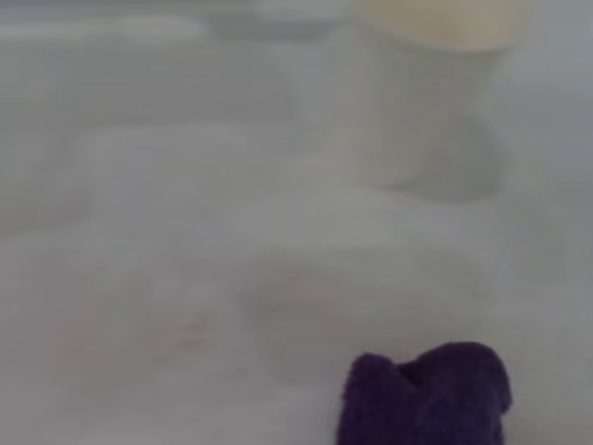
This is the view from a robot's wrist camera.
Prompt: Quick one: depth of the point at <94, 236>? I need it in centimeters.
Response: 25.2 cm

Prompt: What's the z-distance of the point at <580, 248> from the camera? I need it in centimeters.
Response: 28.9 cm

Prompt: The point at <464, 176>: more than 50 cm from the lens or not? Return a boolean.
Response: false

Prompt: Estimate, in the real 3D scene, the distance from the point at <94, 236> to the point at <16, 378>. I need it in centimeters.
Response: 6.3 cm

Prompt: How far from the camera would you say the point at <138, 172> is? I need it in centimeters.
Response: 27.6 cm

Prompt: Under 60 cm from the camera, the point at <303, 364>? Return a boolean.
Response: true

